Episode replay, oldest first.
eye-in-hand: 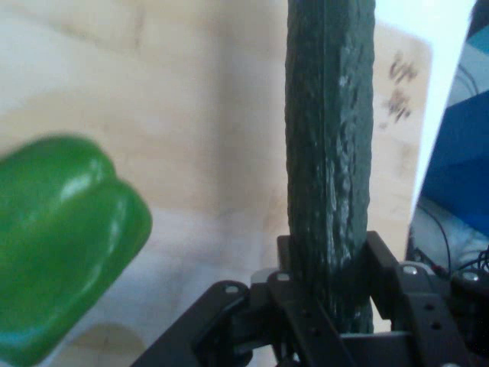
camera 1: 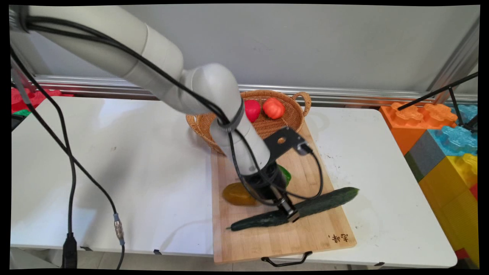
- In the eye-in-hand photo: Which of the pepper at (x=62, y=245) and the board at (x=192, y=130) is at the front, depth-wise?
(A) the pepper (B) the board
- (A) the pepper
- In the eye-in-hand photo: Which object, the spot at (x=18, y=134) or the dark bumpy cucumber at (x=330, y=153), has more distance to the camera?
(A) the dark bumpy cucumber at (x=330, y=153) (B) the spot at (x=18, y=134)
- (B) the spot at (x=18, y=134)
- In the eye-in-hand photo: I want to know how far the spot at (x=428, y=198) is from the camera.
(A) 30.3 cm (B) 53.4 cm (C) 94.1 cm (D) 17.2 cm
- (C) 94.1 cm
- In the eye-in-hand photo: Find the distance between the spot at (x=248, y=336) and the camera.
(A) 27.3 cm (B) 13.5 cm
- (B) 13.5 cm
